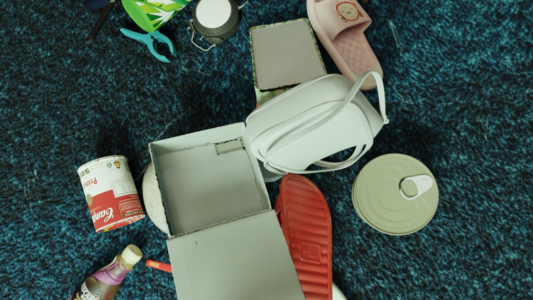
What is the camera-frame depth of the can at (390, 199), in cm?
63.2
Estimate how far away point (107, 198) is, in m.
0.648
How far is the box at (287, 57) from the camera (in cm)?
64.2
